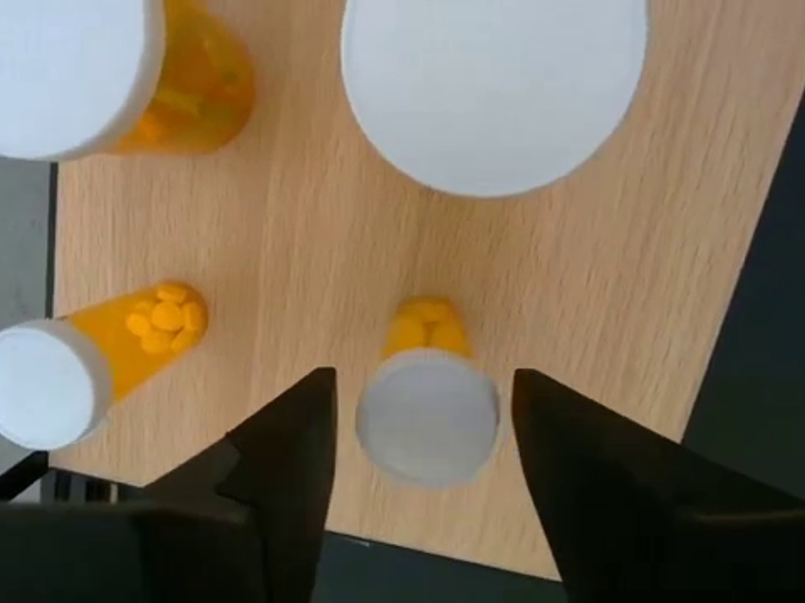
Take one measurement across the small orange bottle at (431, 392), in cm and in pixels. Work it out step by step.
Real size ≈ 2.5 cm
Endpoints: (376, 370), (499, 419)
Size in pixels = √((499 - 376)² + (419 - 370)²) = 132 px
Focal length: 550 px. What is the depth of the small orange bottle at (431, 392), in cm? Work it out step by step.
Distance = focal length × real size / size in pixels = 550 × 2.5 / 132 = 10.4 cm
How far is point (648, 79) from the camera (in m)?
0.139
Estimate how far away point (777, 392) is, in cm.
19.7
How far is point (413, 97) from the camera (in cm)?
8.6
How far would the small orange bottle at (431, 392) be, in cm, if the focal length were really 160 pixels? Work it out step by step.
Distance = focal length × real size / size in pixels = 160 × 2.5 / 132 = 3.0 cm
